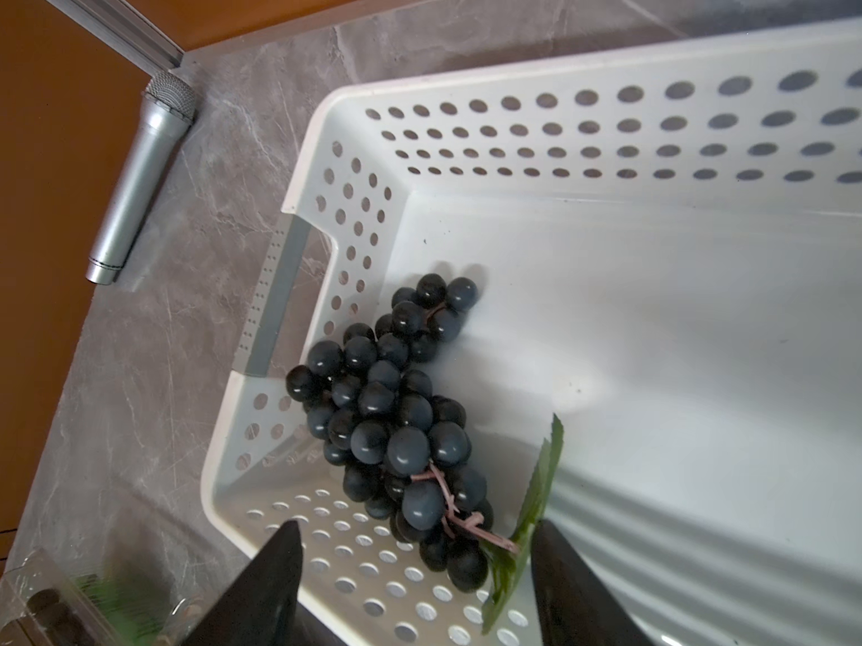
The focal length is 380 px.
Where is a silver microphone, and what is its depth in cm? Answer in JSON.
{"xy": [168, 105], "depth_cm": 40.0}
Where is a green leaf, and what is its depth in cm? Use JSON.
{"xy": [507, 566], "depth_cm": 14.5}
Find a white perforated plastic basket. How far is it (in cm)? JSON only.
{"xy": [693, 207], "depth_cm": 18.0}
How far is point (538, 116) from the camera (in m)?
0.162
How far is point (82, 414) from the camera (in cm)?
43.3
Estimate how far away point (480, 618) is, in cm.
15.4
